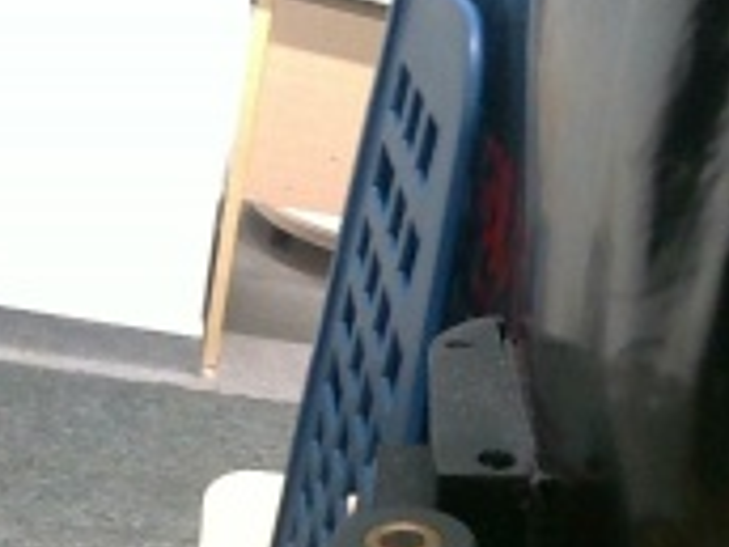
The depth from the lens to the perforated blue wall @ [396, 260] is 0.2m.
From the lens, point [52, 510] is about 1.2m away.
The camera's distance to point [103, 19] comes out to 1.4m.
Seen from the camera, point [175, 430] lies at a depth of 1.5m.
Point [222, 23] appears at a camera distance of 1.4m.
